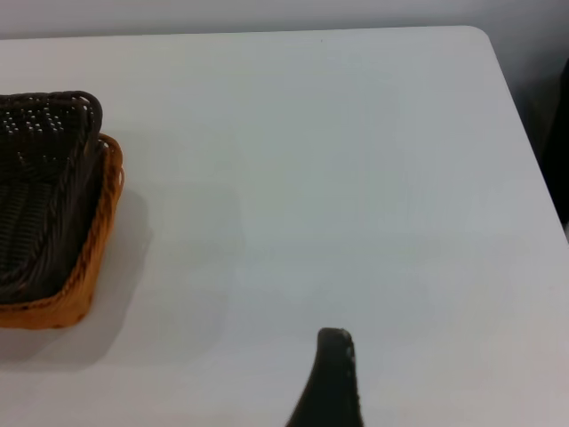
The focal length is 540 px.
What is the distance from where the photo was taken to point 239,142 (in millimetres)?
643

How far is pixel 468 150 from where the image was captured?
628 millimetres

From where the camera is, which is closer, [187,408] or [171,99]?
[187,408]

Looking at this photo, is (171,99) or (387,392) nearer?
(387,392)

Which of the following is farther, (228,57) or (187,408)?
(228,57)

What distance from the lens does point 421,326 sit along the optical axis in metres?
0.509

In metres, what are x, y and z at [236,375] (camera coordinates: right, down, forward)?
(-0.039, 0.142, 0.489)

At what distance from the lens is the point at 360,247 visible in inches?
21.98

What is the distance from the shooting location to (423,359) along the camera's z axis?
491 millimetres

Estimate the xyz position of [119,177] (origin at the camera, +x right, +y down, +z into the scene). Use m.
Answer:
(-0.150, -0.038, 0.508)

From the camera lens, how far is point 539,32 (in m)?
0.828

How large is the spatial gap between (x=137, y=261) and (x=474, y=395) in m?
0.343

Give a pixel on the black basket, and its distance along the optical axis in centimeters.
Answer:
[40,197], 58.8 centimeters

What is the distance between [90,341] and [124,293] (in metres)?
0.054

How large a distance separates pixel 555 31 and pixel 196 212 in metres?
0.629

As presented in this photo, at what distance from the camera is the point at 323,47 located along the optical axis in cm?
74.2

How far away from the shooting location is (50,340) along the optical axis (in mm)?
513

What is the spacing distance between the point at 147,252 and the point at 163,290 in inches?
1.94
